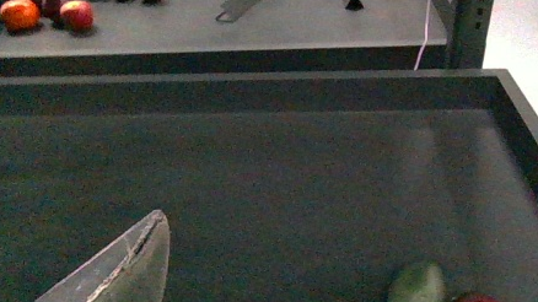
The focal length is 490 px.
To aim the arm at the dark green oval fruit near <418, 291>, jog it 83 millimeters right and 336 millimeters down.
Measured along the approach axis, the fingertips are short of the dark green oval fruit near <418, 291> by 275 millimeters.
